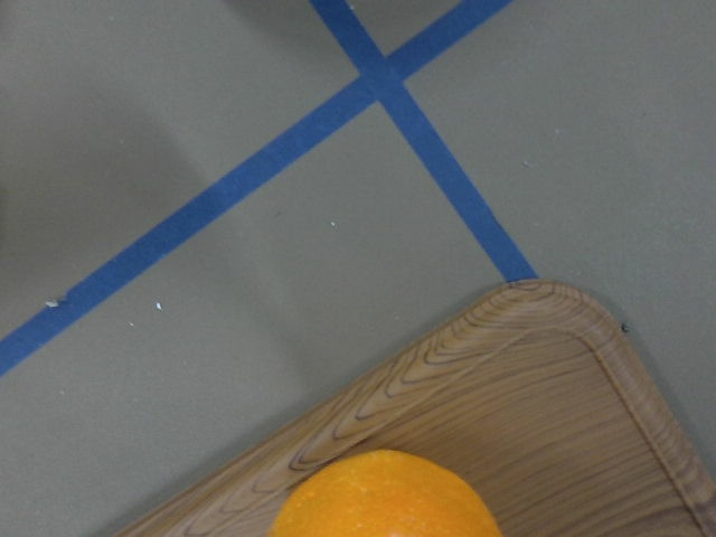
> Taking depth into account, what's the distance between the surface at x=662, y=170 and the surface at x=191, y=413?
Around 0.185 metres
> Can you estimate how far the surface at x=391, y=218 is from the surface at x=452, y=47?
Around 0.061 metres
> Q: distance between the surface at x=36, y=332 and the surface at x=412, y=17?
Around 0.167 metres
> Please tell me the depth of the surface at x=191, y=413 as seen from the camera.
Around 0.183 metres
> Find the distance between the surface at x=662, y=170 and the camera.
Around 0.180 metres
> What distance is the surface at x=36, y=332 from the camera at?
Around 0.179 metres
